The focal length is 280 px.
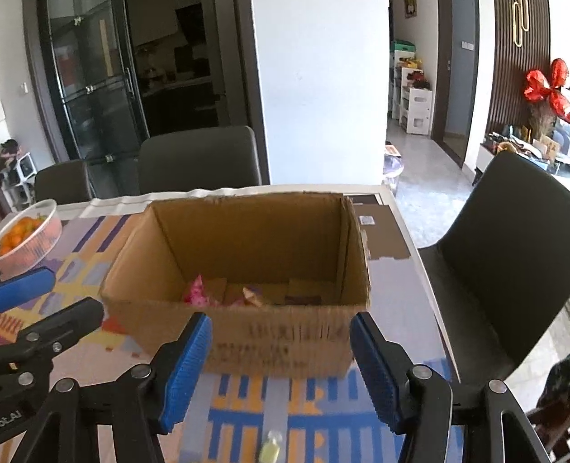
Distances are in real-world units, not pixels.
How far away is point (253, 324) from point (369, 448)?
185 millimetres

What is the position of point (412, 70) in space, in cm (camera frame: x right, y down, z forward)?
(162.5, -206.3, 286.6)

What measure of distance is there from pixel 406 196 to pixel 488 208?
1.49 meters

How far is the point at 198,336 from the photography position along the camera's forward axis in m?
0.10

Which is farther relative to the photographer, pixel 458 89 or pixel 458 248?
pixel 458 89

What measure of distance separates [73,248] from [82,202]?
30.9 centimetres

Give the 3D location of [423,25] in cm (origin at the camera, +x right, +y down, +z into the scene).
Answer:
(176.8, -265.5, 250.8)

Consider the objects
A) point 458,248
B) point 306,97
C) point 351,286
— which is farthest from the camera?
point 306,97

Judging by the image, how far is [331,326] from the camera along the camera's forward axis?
196 mm

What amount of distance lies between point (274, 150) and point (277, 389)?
4.052 ft

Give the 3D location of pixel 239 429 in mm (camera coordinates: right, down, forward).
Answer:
(-47, 207, 237)

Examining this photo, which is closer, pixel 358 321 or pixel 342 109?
pixel 358 321

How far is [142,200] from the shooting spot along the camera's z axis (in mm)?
643

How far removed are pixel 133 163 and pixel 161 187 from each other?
43.51 inches

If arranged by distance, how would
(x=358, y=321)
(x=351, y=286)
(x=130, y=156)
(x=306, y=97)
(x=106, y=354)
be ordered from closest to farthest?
(x=358, y=321) → (x=351, y=286) → (x=106, y=354) → (x=306, y=97) → (x=130, y=156)

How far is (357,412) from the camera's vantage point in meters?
0.24

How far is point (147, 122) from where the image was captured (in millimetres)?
1432

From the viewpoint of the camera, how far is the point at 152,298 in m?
0.30

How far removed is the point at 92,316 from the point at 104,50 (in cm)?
177.8

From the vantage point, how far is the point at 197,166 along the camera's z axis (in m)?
0.73

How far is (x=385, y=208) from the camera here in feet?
1.78

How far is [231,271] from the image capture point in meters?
0.38

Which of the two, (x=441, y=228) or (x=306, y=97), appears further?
(x=441, y=228)
